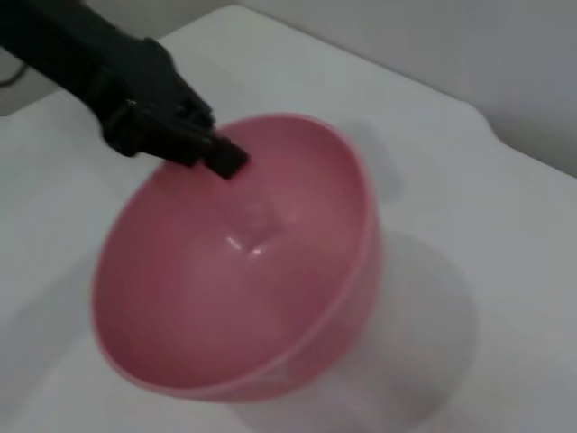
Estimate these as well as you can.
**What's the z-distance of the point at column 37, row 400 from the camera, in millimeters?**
Depth: 348 mm.

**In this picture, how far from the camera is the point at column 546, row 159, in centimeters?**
That's 42.3 cm.

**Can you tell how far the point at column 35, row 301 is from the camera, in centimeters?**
I'd estimate 41.0 cm.

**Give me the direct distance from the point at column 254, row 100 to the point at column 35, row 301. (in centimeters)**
Somewhere around 26.6 cm.

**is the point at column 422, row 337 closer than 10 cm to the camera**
no

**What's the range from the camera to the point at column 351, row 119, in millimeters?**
Close to 486 mm.

